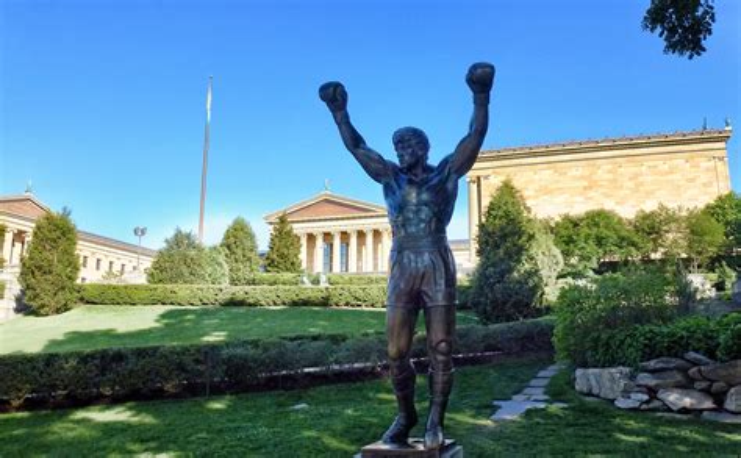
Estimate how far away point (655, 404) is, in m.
7.344
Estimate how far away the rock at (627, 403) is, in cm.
750.4
